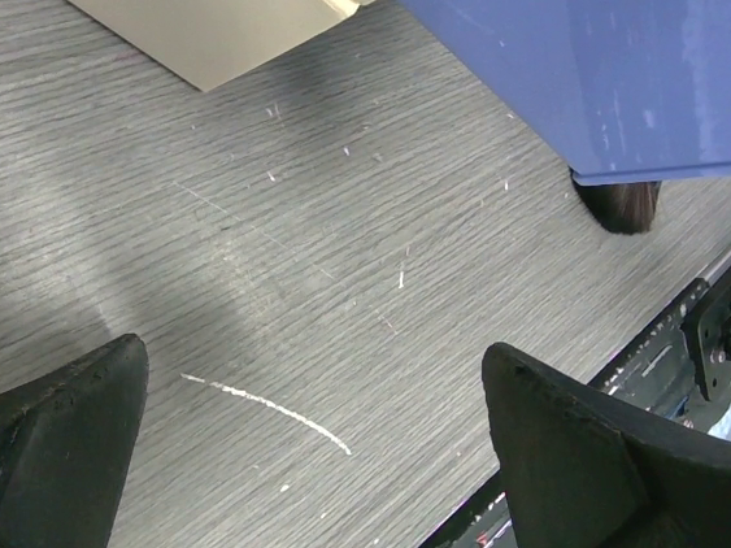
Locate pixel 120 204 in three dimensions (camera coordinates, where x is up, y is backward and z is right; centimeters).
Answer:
(2.1, -16.3, -7.4)

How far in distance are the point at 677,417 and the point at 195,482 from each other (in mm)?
339

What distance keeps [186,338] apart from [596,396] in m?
0.12

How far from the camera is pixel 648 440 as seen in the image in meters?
0.08

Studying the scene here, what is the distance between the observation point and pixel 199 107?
17.7 centimetres

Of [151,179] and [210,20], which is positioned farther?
[151,179]

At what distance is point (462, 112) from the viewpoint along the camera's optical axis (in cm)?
25.2

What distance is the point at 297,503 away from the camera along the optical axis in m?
0.21

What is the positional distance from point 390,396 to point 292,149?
10.8 centimetres

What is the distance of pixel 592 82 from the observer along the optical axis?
12.2 centimetres

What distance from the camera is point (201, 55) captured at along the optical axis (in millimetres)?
151

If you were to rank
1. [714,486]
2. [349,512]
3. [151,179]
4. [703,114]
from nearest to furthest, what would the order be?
[714,486]
[703,114]
[151,179]
[349,512]

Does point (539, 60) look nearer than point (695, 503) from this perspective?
No

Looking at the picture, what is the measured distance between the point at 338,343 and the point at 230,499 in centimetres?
6.8

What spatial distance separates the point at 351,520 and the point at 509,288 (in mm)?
131

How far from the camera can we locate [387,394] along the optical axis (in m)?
0.23

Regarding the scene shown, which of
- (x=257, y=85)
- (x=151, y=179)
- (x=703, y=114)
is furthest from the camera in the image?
(x=257, y=85)

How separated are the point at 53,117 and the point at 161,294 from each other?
0.194 ft

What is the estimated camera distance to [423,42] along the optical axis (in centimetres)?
23.6

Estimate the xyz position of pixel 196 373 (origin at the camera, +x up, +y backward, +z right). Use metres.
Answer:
(-0.033, -0.180, -0.056)

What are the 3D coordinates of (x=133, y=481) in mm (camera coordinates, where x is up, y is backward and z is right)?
(-65, -169, -73)

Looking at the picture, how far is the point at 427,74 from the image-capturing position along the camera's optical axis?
0.781ft

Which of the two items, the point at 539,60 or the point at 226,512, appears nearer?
the point at 539,60
